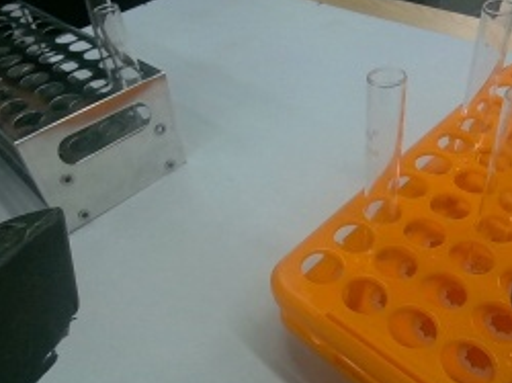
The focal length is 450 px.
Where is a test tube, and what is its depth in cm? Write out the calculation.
Location: (388, 76)
Edges: (367, 143), (402, 144)
Apparent size = √((402 − 367)² + (144 − 143)²) = 35 px
True size ≈ 1.4 cm
Distance from the camera = focal length × true size / apparent size = 450 × 1.4 / 35 = 18.0 cm
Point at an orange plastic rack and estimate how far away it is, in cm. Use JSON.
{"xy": [394, 283], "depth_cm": 18.3}
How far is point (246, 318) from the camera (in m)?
0.235
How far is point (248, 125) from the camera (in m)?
0.363
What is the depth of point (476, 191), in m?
0.218
